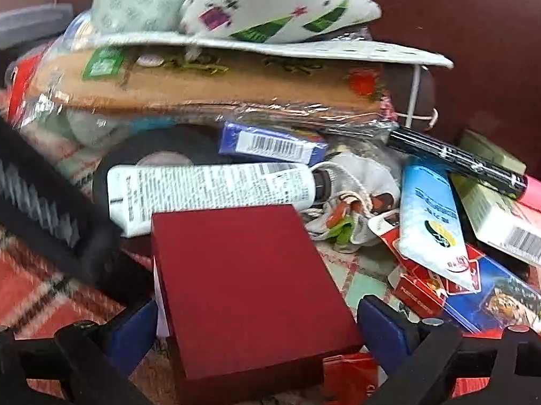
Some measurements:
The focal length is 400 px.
what depth is the white tube at (206, 188) at
Tell me briefly. Answer: Estimated at 19.0 cm.
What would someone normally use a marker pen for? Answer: Writing or drawing
width of the dark red box at (243, 289)? Tell me briefly. Answer: I'd say 5.7 cm.
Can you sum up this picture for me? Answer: A gripper's two fingers are on either side of a box, with a cluttered pile of packets, a tube, a pen and other small items behind it on a plaid cloth.
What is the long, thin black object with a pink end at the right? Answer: A marker or pen
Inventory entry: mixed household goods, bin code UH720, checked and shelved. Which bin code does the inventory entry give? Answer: UH720
Distance of the pink-capped marker at (461, 157) from the lens? Tell me briefly. Answer: Depth: 21.9 cm.
